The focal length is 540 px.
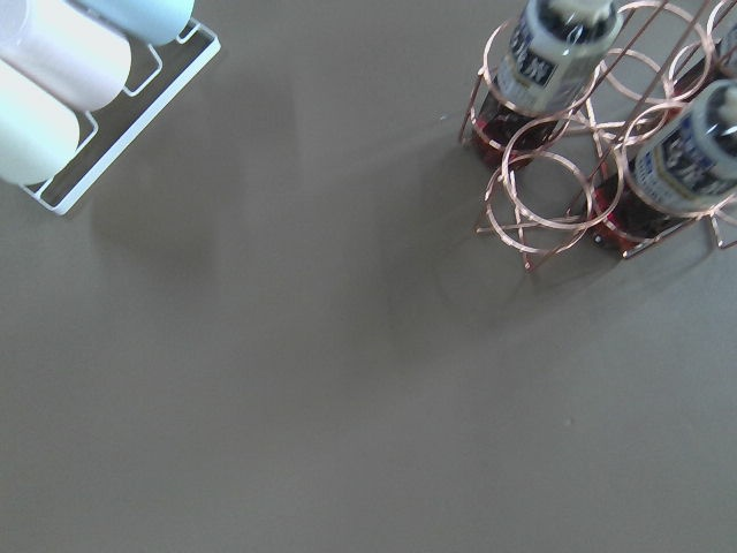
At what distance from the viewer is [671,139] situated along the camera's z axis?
1.120ft

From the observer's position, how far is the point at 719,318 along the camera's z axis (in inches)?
18.33

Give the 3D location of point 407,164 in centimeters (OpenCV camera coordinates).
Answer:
(3.6, -10.9, 50.7)

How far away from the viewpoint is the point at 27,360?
0.462 m

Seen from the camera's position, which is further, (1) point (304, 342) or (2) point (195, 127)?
(2) point (195, 127)

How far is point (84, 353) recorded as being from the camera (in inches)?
18.24

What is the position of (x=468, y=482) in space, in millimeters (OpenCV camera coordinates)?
(80, 164, 433)

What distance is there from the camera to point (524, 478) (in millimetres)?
434

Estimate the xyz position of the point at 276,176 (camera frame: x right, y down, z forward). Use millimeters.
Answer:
(-87, -97, 504)

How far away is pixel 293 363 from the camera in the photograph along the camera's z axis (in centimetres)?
45.9

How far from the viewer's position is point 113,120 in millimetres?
517

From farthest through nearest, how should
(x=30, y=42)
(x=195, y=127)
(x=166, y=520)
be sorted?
(x=195, y=127)
(x=166, y=520)
(x=30, y=42)

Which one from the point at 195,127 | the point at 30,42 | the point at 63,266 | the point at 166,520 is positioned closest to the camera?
the point at 30,42

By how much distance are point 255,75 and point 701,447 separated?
524mm

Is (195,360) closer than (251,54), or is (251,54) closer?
(195,360)

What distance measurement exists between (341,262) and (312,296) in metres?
0.041

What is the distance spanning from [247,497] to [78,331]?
206 mm

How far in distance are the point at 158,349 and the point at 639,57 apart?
1.762 ft

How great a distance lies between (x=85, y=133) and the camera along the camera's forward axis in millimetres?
511

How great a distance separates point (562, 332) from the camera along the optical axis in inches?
18.28

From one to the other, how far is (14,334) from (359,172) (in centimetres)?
33.9

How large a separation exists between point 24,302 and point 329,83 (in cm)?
34.7

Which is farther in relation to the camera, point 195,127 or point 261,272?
point 195,127
